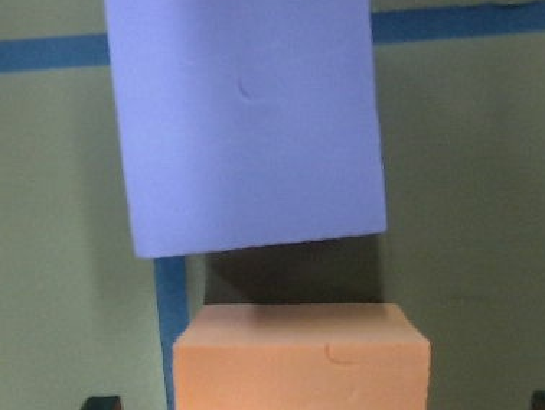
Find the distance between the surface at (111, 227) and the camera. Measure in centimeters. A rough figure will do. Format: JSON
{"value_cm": 21}

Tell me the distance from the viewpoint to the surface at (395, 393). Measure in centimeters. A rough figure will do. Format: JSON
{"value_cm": 15}

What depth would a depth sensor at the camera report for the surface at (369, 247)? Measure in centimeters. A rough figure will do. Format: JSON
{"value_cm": 20}

